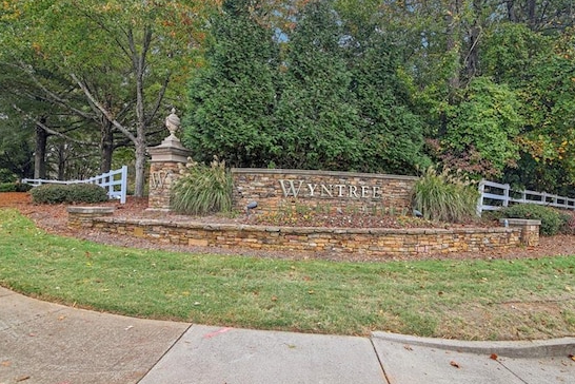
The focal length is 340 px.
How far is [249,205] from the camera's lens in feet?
24.7

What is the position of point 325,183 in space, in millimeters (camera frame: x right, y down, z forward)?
(913, -210, 7923)

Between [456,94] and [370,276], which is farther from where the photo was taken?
[456,94]

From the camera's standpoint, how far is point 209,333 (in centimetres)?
316

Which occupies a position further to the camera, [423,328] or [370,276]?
[370,276]

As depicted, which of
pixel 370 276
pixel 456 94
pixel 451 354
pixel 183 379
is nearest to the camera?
pixel 183 379

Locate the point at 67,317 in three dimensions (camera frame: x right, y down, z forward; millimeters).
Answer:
(-2117, 1207, 3388)

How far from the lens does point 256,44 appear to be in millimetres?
8692

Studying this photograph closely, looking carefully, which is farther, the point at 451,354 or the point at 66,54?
the point at 66,54

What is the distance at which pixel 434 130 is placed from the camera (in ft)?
31.7

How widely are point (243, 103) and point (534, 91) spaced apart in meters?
8.33

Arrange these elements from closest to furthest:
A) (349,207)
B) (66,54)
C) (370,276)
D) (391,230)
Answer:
(370,276) → (391,230) → (349,207) → (66,54)

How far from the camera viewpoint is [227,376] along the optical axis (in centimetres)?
253

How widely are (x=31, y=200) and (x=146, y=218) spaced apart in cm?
730

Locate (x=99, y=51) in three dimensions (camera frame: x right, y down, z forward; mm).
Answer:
(-6864, -5154, 12719)

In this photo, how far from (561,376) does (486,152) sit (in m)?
6.98

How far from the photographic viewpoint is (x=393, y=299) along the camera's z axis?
158 inches

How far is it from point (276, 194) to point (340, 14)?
21.4 ft

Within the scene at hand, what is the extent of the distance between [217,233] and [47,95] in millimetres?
15020

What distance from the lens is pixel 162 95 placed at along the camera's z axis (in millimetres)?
13800

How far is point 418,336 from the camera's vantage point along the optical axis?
3.32m

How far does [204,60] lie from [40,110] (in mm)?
12475

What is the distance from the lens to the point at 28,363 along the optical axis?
2598 mm
